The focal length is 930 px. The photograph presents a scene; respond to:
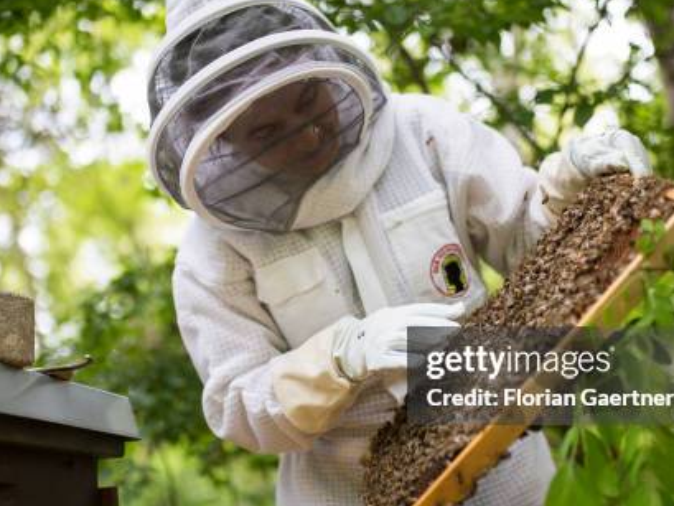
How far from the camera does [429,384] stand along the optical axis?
208 cm

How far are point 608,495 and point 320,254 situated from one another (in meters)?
1.48

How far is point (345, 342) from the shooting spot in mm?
2424

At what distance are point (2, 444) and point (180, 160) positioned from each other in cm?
99

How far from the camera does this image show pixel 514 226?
294 cm

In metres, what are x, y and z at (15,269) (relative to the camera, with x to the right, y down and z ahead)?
(-4.45, 0.23, 12.71)

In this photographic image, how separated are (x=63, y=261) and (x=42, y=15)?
14.1 metres

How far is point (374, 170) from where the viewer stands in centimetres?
284

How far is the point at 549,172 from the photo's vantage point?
8.23ft

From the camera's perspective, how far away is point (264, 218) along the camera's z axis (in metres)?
2.81

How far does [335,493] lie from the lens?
298 cm

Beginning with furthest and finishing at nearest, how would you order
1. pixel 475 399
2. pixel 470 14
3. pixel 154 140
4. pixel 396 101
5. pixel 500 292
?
pixel 470 14 > pixel 396 101 > pixel 154 140 > pixel 500 292 > pixel 475 399

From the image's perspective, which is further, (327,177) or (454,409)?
(327,177)

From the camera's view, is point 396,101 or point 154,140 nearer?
point 154,140

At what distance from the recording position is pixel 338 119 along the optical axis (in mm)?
2746

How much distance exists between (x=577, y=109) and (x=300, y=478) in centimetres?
192

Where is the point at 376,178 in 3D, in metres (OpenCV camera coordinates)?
(0.12, -0.23, 2.86)

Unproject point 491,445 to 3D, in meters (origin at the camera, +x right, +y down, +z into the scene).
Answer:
(0.28, 0.35, 1.70)

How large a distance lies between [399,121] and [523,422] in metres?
1.59

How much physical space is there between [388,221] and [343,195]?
18cm

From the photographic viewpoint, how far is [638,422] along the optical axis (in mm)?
1672

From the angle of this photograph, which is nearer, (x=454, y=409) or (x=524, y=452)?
(x=454, y=409)

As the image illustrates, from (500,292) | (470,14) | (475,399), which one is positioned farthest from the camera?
(470,14)
